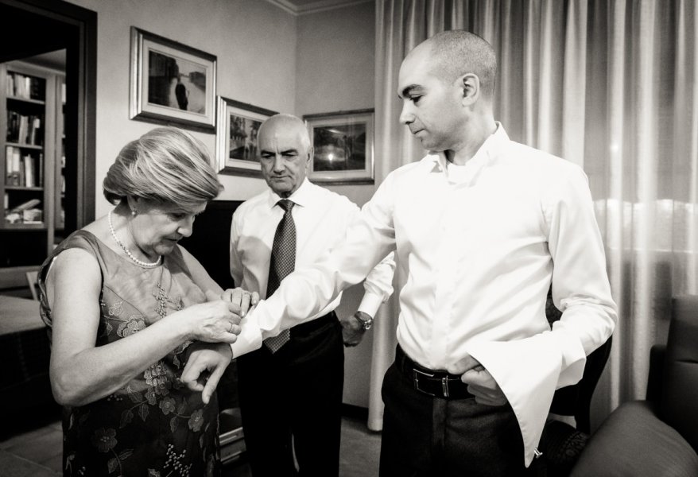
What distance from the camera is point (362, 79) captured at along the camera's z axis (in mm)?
3826

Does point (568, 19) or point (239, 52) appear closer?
point (568, 19)

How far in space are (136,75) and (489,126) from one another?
2.05 metres

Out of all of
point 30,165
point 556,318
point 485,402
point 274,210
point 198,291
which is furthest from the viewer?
point 30,165

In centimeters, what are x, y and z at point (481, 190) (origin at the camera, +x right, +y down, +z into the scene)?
(37, -14, 151)

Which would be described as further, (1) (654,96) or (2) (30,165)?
(2) (30,165)

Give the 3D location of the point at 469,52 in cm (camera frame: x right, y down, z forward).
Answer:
(35, -54, 155)

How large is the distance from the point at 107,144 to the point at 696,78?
2989 millimetres

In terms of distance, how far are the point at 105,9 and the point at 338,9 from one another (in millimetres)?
1747

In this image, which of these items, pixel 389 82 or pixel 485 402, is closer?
pixel 485 402

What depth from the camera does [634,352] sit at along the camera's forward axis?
2.82 metres

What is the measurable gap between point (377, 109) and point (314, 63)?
80 cm

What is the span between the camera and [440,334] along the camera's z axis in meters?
1.47

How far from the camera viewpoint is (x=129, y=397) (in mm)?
1379

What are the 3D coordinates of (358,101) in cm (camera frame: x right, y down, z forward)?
(7, -99, 385)

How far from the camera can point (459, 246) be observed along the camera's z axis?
148 centimetres

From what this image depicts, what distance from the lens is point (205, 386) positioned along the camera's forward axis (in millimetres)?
1314

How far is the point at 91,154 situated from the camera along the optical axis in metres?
2.66

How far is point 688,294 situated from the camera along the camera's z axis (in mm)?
2521

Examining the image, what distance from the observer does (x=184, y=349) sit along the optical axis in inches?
59.6

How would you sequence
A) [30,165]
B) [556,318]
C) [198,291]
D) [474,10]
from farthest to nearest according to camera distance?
1. [30,165]
2. [474,10]
3. [556,318]
4. [198,291]

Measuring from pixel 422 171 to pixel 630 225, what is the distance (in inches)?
69.3

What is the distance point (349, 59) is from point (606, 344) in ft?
8.62
